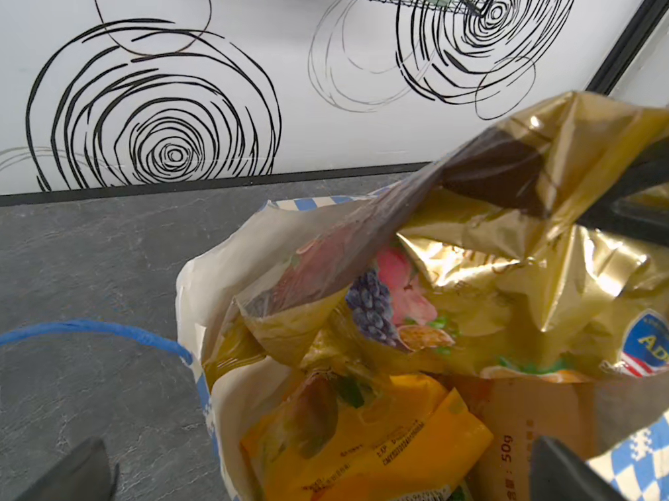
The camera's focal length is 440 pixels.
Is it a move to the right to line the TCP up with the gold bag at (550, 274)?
Yes.
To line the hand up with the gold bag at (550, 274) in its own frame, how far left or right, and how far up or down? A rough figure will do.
10 cm right; 2 cm down.
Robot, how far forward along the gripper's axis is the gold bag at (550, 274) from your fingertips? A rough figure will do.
Approx. 9 cm.
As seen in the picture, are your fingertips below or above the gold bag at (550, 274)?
Below.
